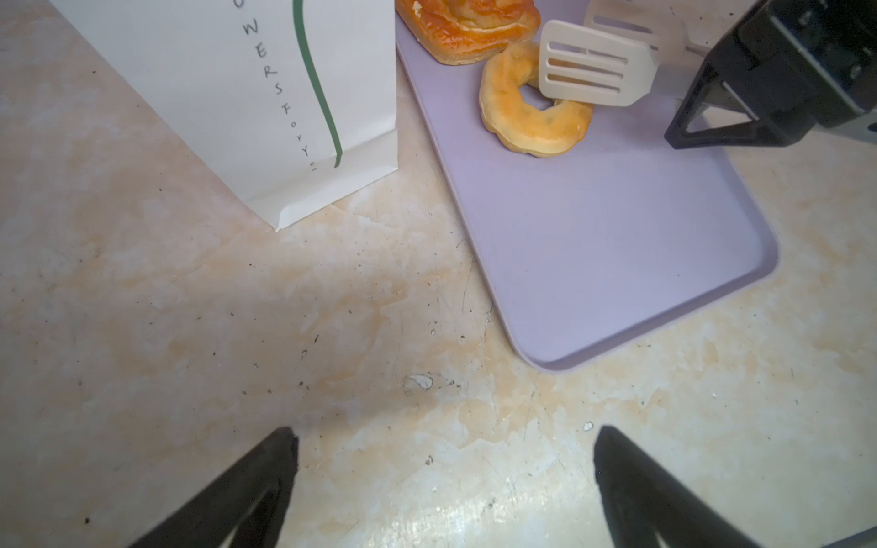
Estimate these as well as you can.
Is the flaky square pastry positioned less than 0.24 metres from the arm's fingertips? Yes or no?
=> No.
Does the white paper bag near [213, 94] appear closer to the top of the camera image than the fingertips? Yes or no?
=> Yes.
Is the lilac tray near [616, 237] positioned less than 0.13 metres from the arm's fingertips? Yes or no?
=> No.
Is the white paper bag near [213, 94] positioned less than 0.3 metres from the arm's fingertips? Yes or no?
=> Yes.
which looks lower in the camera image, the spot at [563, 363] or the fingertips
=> The fingertips.
